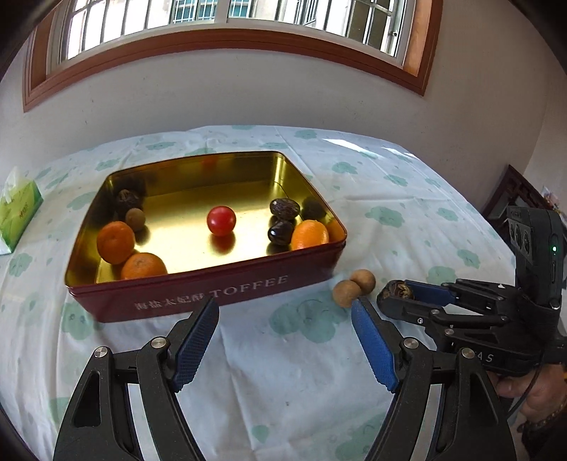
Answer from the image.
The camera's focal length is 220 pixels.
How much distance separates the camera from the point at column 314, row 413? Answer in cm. Roughly 11.4 cm
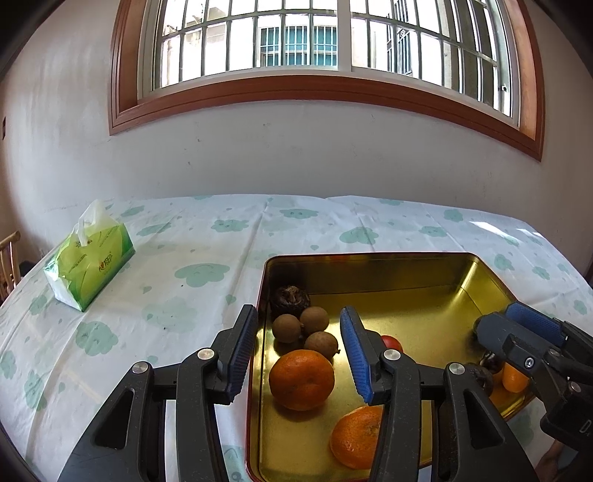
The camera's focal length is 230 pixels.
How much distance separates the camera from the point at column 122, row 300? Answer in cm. Roughly 20.3 cm
